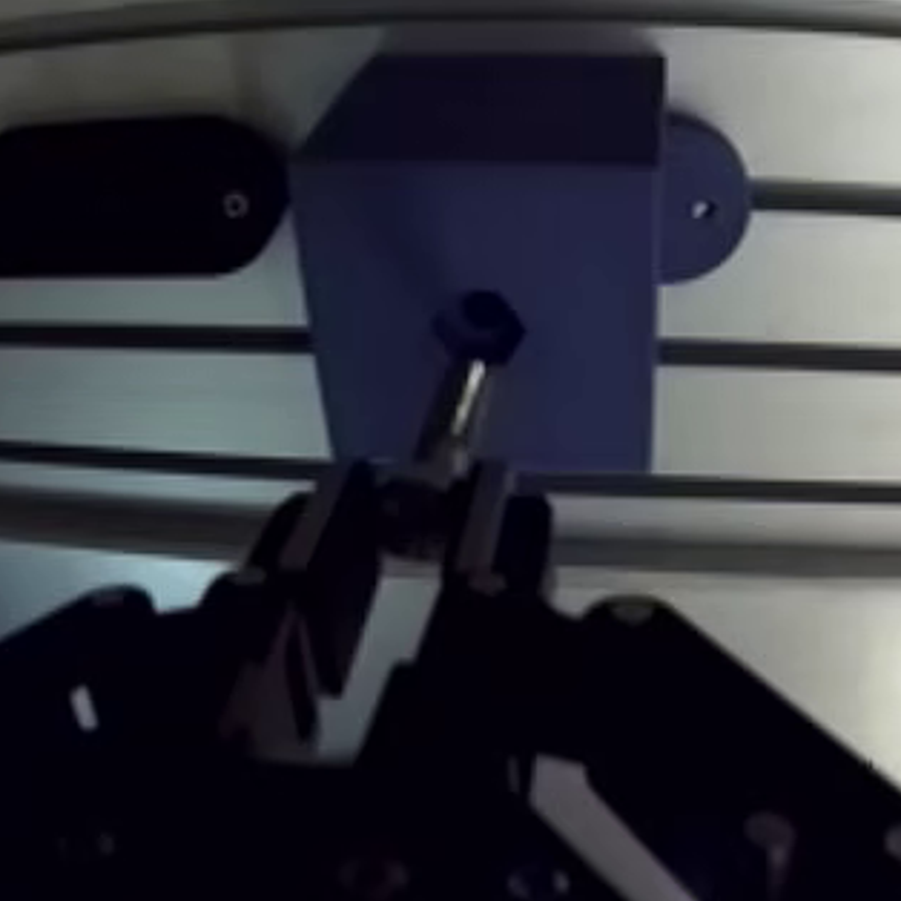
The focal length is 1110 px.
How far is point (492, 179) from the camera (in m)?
0.210
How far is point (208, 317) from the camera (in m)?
0.314
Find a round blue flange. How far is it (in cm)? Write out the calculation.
Pixel: (704, 179)
Opposite edges: (704, 124), (704, 274)
Size in pixels = 274 - 124 = 150 px
Real size ≈ 3.9 cm
Depth = focal length * real size / size in pixels = 1110 * 3.9 / 150 = 28.9 cm
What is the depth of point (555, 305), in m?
0.225
